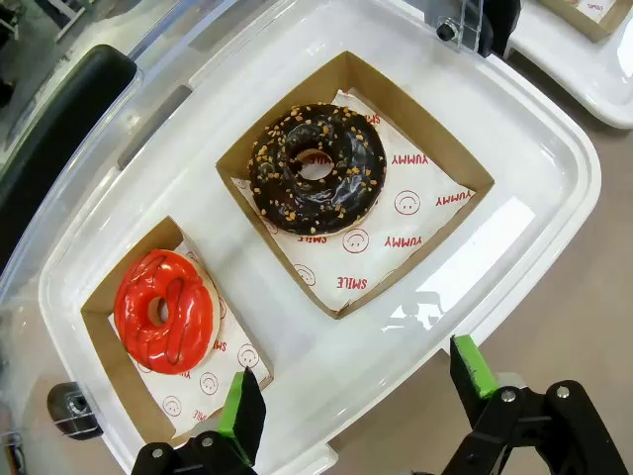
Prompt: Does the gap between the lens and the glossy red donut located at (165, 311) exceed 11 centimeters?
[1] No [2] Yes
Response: 2

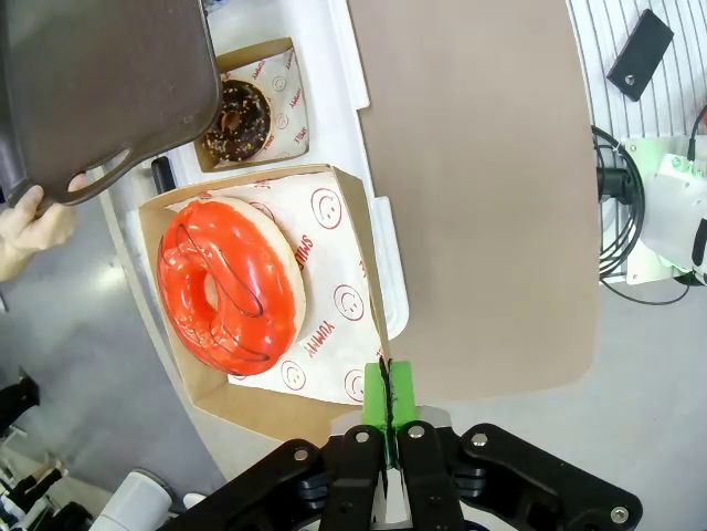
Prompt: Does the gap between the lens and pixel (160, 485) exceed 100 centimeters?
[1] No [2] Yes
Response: 2

